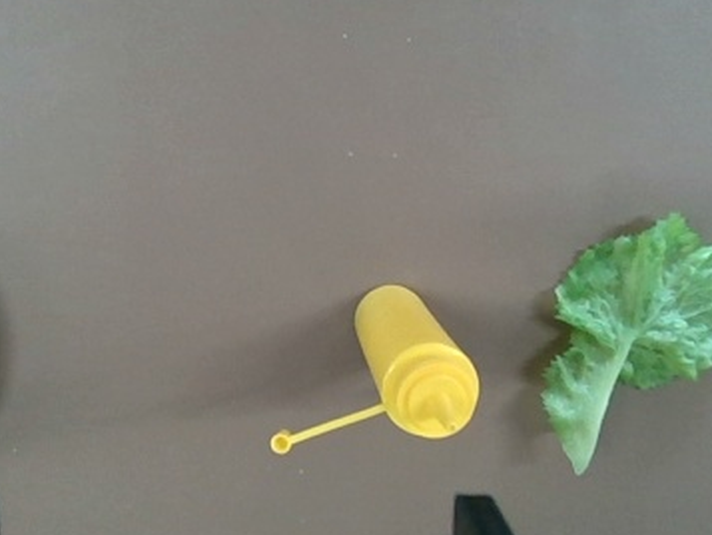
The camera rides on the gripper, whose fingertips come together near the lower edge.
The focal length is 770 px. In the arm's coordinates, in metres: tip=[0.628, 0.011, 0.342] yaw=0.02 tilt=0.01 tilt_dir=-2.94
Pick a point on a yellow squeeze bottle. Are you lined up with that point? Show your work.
Yellow squeeze bottle: at (417, 362)
Going straight down, the gripper lands at: (269, 259)
Offset right in the picture ≈ 0.075 m
Offset up in the picture ≈ -0.030 m
Picture right, in the arm's axes = (cos(yaw), sin(yaw)) = (cos(0.02), sin(0.02)) = (1.000, 0.020)
Picture up, in the arm's axes = (-sin(yaw), cos(yaw)) = (-0.020, 1.000)
Move = offset right × picture right + offset up × picture up = 0.075 × (1.000, 0.020) + (-0.030) × (-0.020, 1.000) = (0.076, -0.028) m
Target = tip + move = (0.628, 0.011) + (0.076, -0.028) = (0.704, -0.017) m
Length of the move = √(0.076² + (-0.028)²) = 0.081 m
Lined up (within 0.02 m)? 0.081 ≥ 0.02, so no
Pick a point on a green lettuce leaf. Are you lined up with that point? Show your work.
Green lettuce leaf: at (639, 318)
Going straight down, the gripper lands at: (269, 259)
Offset right in the picture ≈ 0.238 m
Offset up in the picture ≈ -0.038 m
Picture right, in the arm's axes = (cos(yaw), sin(yaw)) = (cos(0.02), sin(0.02)) = (1.000, 0.020)
Picture up, in the arm's axes = (-sin(yaw), cos(yaw)) = (-0.020, 1.000)
Move = offset right × picture right + offset up × picture up = 0.238 × (1.000, 0.020) + (-0.038) × (-0.020, 1.000) = (0.239, -0.033) m
Target = tip + move = (0.628, 0.011) + (0.239, -0.033) = (0.867, -0.022) m
Length of the move = √(0.239² + (-0.033)²) = 0.241 m
Lined up (within 0.02 m)? 0.241 ≥ 0.02, so no
